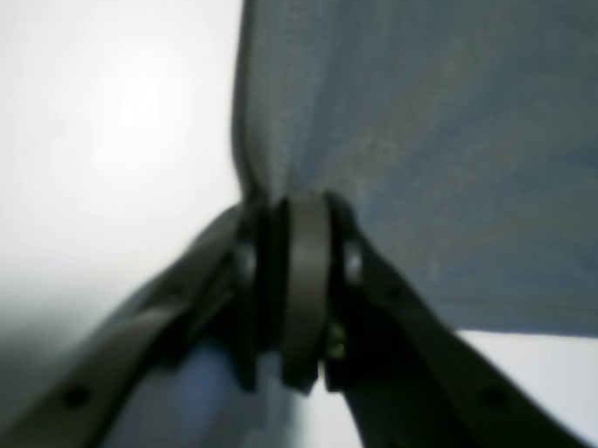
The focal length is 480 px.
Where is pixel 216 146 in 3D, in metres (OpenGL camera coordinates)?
(-0.023, 0.022, -0.135)

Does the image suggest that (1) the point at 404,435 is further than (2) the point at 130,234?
No

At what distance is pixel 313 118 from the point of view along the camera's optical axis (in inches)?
5.22

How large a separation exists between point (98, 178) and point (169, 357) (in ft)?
0.230

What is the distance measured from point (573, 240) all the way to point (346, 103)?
9.5 cm

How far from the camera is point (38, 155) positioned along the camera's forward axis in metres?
0.120

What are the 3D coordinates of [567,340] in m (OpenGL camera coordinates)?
(0.105, -0.046, -0.186)

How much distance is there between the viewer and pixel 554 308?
0.166 m

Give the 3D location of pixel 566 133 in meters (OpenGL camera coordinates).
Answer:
(0.092, 0.031, -0.166)

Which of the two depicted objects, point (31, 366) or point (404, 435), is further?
point (31, 366)

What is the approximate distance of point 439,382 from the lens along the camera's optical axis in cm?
6.5

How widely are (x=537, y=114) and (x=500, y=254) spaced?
4.9 cm

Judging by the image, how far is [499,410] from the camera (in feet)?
0.199

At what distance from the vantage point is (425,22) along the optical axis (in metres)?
0.147

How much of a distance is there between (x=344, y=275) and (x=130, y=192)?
0.222 feet

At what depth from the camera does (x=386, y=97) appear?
0.142 meters

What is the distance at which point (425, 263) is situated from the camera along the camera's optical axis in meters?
0.149

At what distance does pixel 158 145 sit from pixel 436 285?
0.094 meters

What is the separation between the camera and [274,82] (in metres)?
0.129

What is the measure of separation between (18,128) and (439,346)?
0.365 feet
